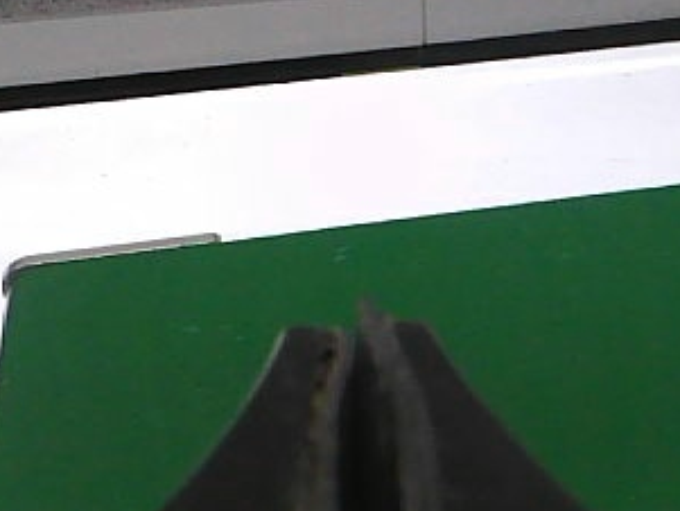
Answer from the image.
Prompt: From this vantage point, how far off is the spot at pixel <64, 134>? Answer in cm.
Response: 57.2 centimetres

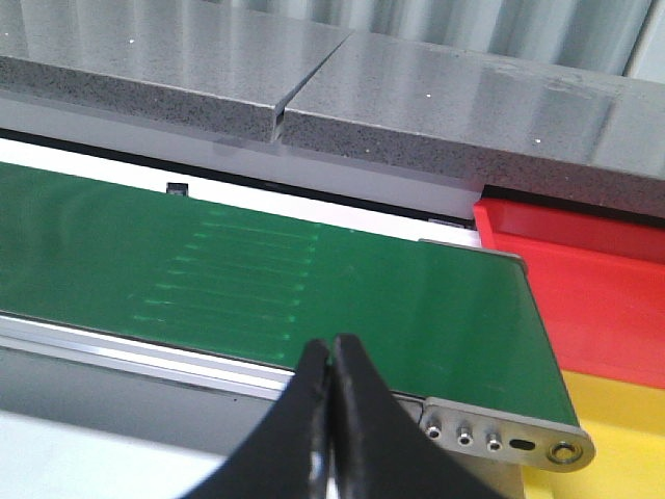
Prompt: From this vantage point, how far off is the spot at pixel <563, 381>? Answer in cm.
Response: 26.8 centimetres

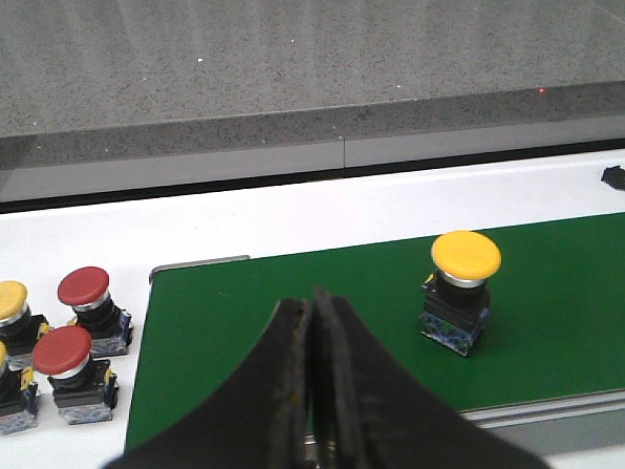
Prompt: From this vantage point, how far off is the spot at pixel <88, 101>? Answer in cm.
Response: 56.8 centimetres

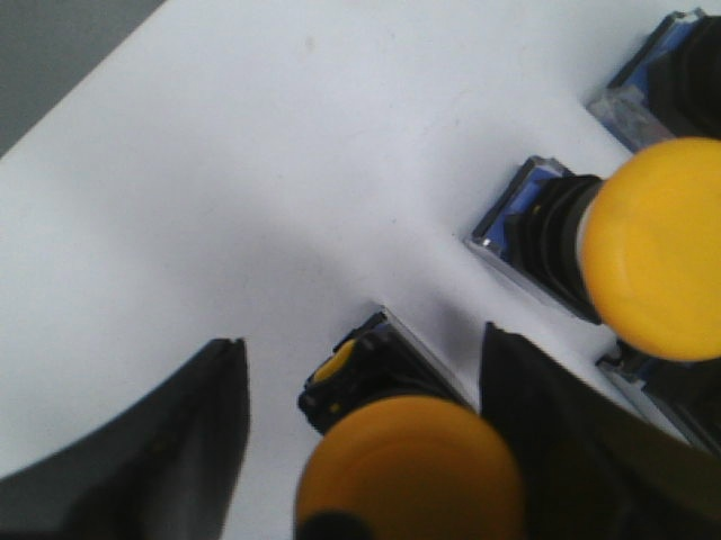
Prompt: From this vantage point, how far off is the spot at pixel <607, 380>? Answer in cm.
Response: 17.0 centimetres

